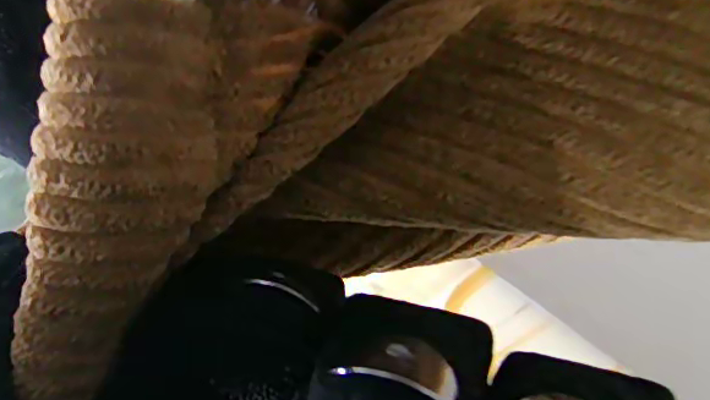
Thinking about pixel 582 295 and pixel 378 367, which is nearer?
pixel 378 367

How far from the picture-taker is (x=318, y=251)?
0.141 meters

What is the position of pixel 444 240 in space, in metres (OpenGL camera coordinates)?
(0.017, -0.008, -0.149)

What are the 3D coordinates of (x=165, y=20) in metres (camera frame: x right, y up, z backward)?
(-0.026, 0.025, -0.089)

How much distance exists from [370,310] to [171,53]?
0.050 metres

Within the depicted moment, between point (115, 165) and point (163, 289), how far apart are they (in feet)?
0.084

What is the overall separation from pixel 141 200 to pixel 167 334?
2.3cm

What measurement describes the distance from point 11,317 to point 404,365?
0.196ft

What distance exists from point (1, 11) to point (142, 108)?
0.080 m

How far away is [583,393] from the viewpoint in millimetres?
105

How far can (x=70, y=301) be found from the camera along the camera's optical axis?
0.307ft

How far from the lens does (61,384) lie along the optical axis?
3.78 inches

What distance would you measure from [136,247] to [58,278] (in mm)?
13

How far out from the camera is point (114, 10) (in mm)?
85

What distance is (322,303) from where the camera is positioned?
0.110m

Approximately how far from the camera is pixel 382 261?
147 millimetres

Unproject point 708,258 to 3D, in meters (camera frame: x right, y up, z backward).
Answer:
(0.162, -0.029, -0.376)

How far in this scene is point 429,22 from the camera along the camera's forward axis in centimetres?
10.3

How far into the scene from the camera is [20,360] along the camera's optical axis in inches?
3.63
